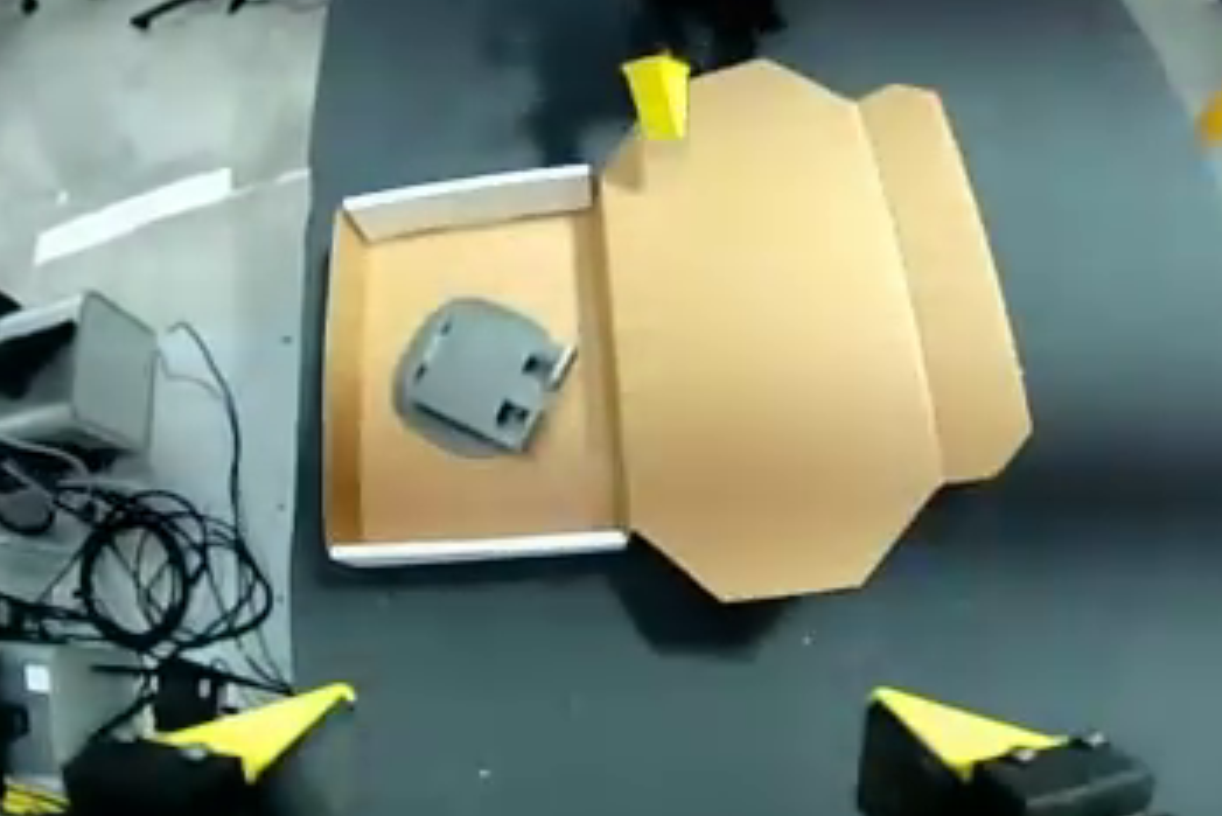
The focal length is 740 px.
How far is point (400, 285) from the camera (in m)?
0.410
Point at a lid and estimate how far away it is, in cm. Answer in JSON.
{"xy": [814, 330], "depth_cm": 33.5}
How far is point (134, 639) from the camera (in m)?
0.979
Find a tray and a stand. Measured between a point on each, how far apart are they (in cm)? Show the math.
Tray: at (358, 404), depth ≈ 38.8 cm
Stand: at (484, 376), depth ≈ 37.3 cm
Difference across the image ≈ 7.5 cm
Depth difference = 38.8 − 37.3 = 1.5 cm
Straight-line distance = √(difference across the image² + depth difference²) = √(7.5² + 1.5²) = 7.6 cm
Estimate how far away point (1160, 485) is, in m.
0.360
